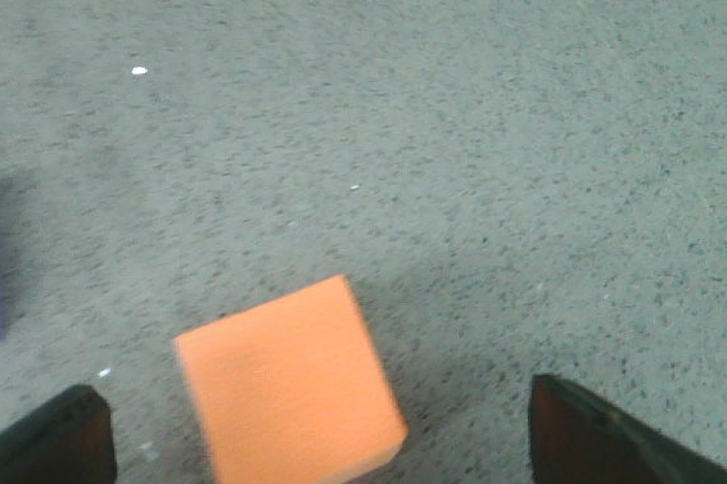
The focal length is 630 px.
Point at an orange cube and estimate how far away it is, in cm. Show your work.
Pixel: (299, 416)
Edge pixels: (204, 434), (381, 367)
Apparent size = sqrt((381 - 204)^2 + (434 - 367)^2) = 189 px
Physical size ≈ 5.9 cm
Distance = focal length * physical size / apparent size = 630 * 5.9 / 189 = 19.7 cm
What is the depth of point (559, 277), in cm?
28.2
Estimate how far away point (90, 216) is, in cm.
29.0
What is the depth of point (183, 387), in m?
0.26
